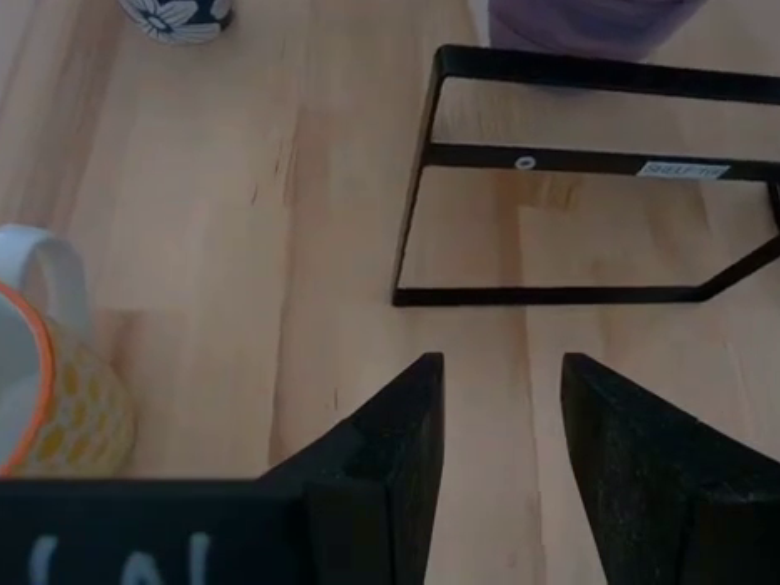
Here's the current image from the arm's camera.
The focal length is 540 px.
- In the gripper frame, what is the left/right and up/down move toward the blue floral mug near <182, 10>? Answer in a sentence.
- The alignment correction needed for the blue floral mug near <182, 10> in the tool frame is 17.5 centimeters to the left and 10.2 centimeters up.
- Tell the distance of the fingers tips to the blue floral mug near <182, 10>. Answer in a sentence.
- The straight-line distance between the gripper tips and the blue floral mug near <182, 10> is 32.5 centimeters.
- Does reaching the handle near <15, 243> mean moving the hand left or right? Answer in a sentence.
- To line up with the handle near <15, 243>, the gripper must shift left.
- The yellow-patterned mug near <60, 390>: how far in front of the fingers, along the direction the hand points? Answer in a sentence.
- Only counting the approach direction, the yellow-patterned mug near <60, 390> is forward of the fingertip plane by 5.4 centimeters.
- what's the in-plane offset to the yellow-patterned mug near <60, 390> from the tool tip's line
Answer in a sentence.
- Lining the jaws up with the yellow-patterned mug near <60, 390> requires a translation of 14.0 centimeters to the left and 3.4 centimeters down.
